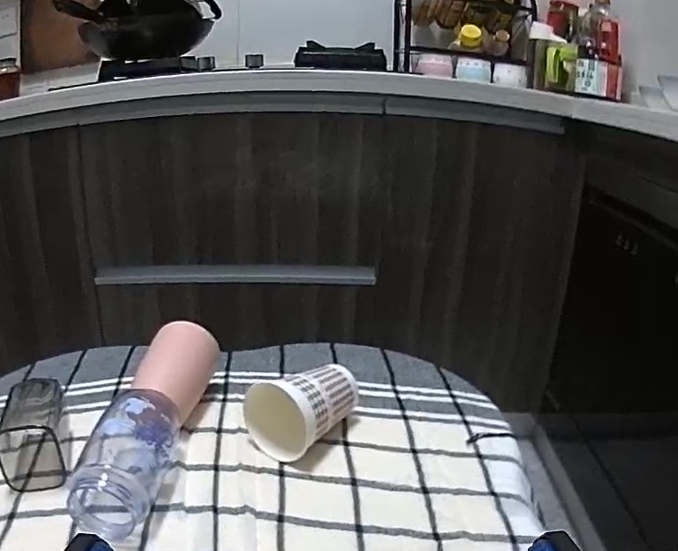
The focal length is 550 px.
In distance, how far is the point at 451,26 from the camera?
1.345 meters

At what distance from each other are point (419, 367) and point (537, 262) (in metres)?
0.586

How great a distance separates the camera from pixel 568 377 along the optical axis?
1.038 metres

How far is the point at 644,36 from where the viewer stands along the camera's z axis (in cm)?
98.6

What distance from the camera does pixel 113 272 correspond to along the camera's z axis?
107.2cm

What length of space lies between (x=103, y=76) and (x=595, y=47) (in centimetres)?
105.9

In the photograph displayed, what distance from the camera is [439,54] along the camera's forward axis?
124.0 cm

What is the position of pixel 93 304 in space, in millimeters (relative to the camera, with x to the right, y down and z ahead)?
(-521, 45, 1091)

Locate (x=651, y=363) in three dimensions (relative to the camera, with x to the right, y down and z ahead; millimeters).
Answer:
(480, 114, 738)

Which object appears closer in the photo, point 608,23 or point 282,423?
point 282,423

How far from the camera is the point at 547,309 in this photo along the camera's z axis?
1.116 meters

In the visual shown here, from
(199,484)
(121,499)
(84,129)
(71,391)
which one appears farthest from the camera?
(84,129)

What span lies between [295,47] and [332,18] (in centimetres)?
13.5

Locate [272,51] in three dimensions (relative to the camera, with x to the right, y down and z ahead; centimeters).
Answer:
(-18.0, -64.1, 145.9)

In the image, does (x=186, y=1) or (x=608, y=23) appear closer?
(x=608, y=23)

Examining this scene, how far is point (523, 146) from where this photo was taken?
1008mm

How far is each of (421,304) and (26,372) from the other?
30.08 inches

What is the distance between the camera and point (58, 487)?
0.392m

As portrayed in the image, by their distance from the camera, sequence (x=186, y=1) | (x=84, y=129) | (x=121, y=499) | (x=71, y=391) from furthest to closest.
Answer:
(x=186, y=1) → (x=84, y=129) → (x=71, y=391) → (x=121, y=499)

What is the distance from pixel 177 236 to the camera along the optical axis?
105.4 cm

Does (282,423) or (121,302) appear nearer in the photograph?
(282,423)

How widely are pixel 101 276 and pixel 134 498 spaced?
830 millimetres

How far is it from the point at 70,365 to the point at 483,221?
2.593ft
